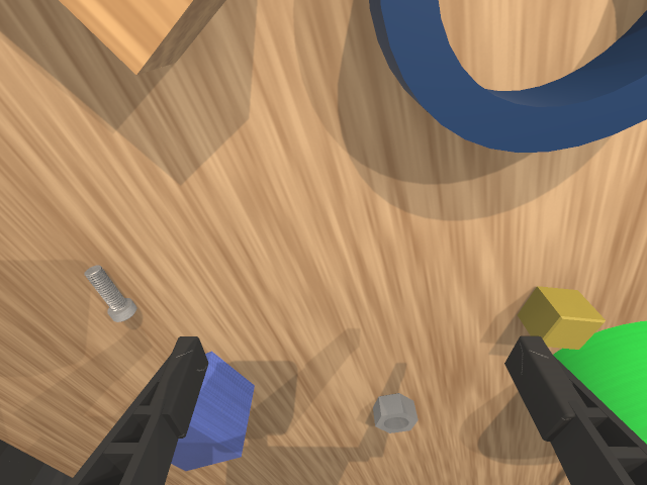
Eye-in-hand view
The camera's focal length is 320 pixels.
<question>What's the camera's distance to the surface at (399, 93) in millimeters? Use a full sentence.</question>
<answer>Along the camera's viewing axis, the surface at (399, 93) is 113 millimeters out.</answer>
<question>How far into the scene is the surface at (75, 224), counting from the camera in millimeters? Use a full sentence.</question>
<answer>The surface at (75, 224) has a depth from the camera of 144 millimeters.</answer>
<question>I'd like to know which is nearer the camera: the block at (560, 317) or the nut at (394, 408). Use a full sentence.</question>
<answer>Between the block at (560, 317) and the nut at (394, 408), the one more in the foreground is the block.</answer>
<question>What's the distance from my viewpoint to the bolt at (110, 294) in millimeters? Use a full sentence.</question>
<answer>The depth at the bolt at (110, 294) is 158 millimeters.</answer>
<question>How far is it from the surface at (603, 208) over to the bolt at (110, 294) in millimeters? Use a full sentence.</question>
<answer>As the crow flies, the surface at (603, 208) to the bolt at (110, 294) is 230 millimeters.</answer>
<question>Measure the straight-line distance from the nut at (394, 408) to the block at (560, 317). [millimeters] Use a full sentence.</question>
<answer>Going straight from the nut at (394, 408) to the block at (560, 317) covers 119 millimeters.</answer>
<question>Please verify whether the lens is less than 200 millimeters from the surface at (581, 125).</question>
<answer>yes</answer>
